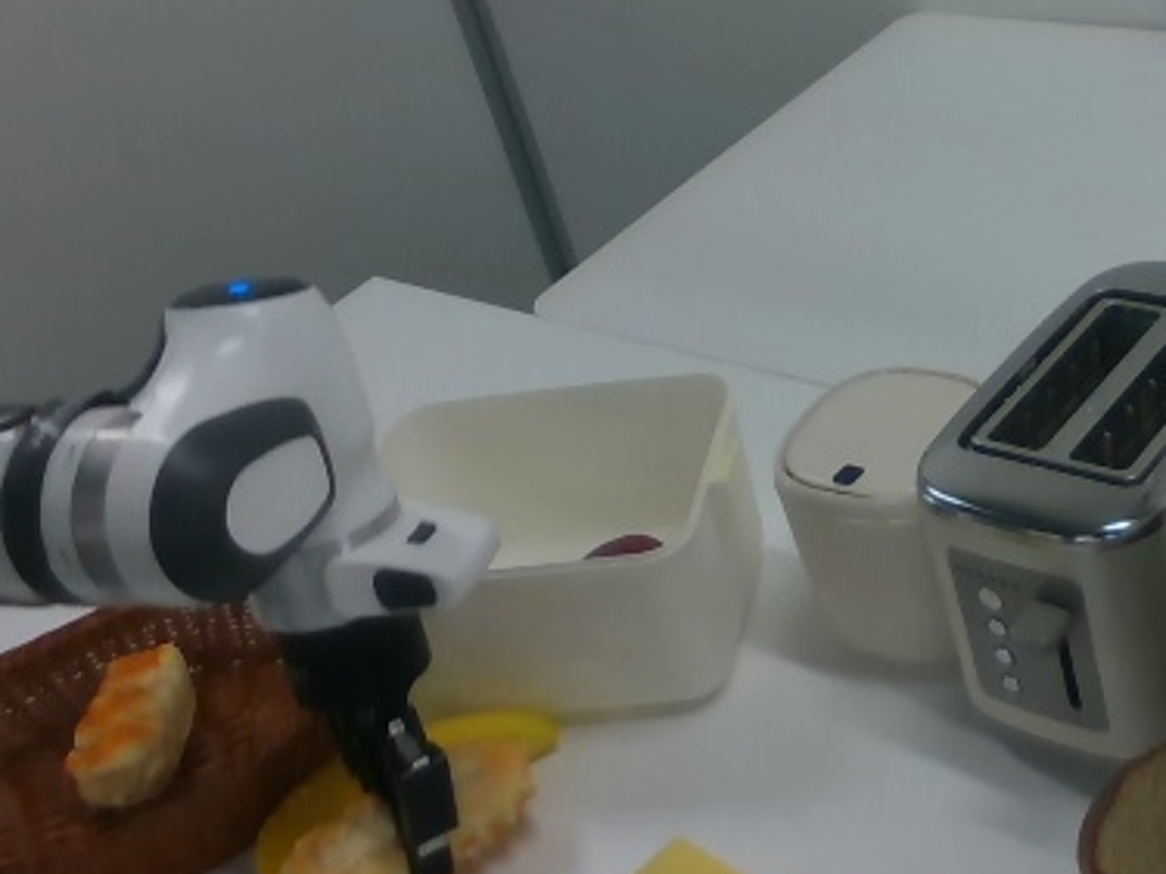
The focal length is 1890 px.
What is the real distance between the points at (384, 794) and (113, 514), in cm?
25.3
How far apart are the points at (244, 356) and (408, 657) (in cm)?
20.0
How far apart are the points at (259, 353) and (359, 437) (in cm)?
7.7
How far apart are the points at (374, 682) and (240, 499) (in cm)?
17.1
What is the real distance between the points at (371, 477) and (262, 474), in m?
0.10
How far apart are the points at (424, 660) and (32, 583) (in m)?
0.21
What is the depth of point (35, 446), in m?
0.89
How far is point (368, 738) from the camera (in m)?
1.03
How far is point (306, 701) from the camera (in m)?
1.01
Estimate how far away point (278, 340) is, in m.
0.93
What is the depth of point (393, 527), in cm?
99.1
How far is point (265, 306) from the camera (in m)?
0.92
